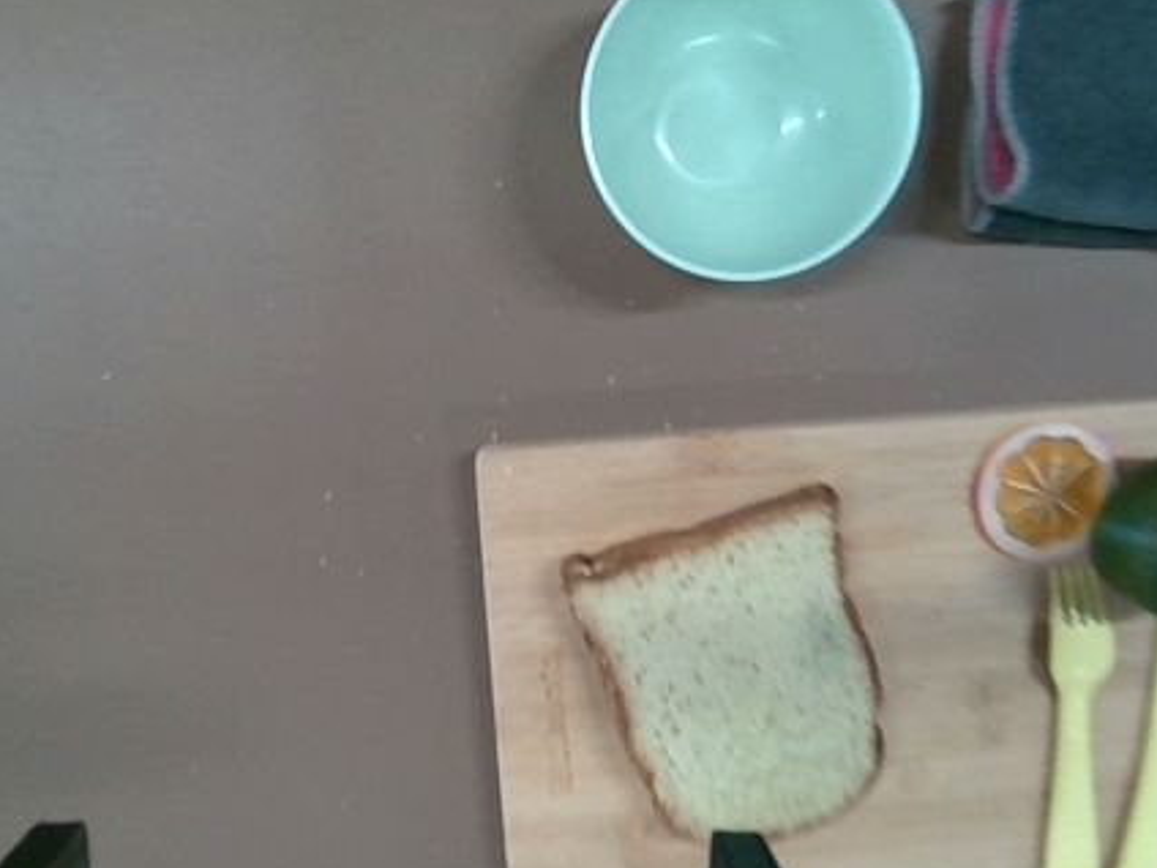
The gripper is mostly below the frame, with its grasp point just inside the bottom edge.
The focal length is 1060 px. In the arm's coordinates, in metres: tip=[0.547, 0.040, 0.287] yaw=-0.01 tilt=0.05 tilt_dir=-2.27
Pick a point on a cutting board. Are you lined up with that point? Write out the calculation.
Cutting board: pixel (937, 855)
Where the gripper would land: (468, 505)
Gap right in the picture ~ 0.207 m
Gap up in the picture ~ -0.156 m
Picture right, in the arm's axes = (cos(yaw), sin(yaw)) = (cos(-0.01), sin(-0.01)) = (1.000, -0.010)
Picture up, in the arm's axes = (-sin(yaw), cos(yaw)) = (0.010, 1.000)
Move = gap right * picture right + gap up * picture up = 0.207 * (1.000, -0.010) + (-0.156) * (0.010, 1.000) = (0.205, -0.158) m
Goal = tip + move = (0.547, 0.040) + (0.205, -0.158) = (0.752, -0.118) m
Distance to move = sqrt(0.205**2 + (-0.158)**2) = 0.259 m
Lined up (within 0.02 m)? 0.259 >= 0.02, so no
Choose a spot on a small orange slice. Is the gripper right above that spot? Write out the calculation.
Small orange slice: pixel (1046, 481)
Where the gripper would land: (468, 505)
Gap right in the picture ~ 0.236 m
Gap up in the picture ~ 0.013 m
Picture right, in the arm's axes = (cos(yaw), sin(yaw)) = (cos(-0.01), sin(-0.01)) = (1.000, -0.010)
Picture up, in the arm's axes = (-sin(yaw), cos(yaw)) = (0.010, 1.000)
Move = gap right * picture right + gap up * picture up = 0.236 * (1.000, -0.010) + 0.013 * (0.010, 1.000) = (0.236, 0.011) m
Goal = tip + move = (0.547, 0.040) + (0.236, 0.011) = (0.783, 0.051) m
Distance to move = sqrt(0.236**2 + 0.011**2) = 0.236 m
Lined up (within 0.02 m)? 0.236 >= 0.02, so no
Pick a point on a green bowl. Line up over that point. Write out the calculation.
Green bowl: pixel (754, 72)
Where the gripper would land: (468, 505)
Gap right in the picture ~ 0.112 m
Gap up in the picture ~ 0.173 m
Picture right, in the arm's axes = (cos(yaw), sin(yaw)) = (cos(-0.01), sin(-0.01)) = (1.000, -0.010)
Picture up, in the arm's axes = (-sin(yaw), cos(yaw)) = (0.010, 1.000)
Move = gap right * picture right + gap up * picture up = 0.112 * (1.000, -0.010) + 0.173 * (0.010, 1.000) = (0.114, 0.172) m
Goal = tip + move = (0.547, 0.040) + (0.114, 0.172) = (0.661, 0.212) m
Distance to move = sqrt(0.114**2 + 0.172**2) = 0.206 m
Already lined up (within 0.02 m)? 0.206 >= 0.02, so no
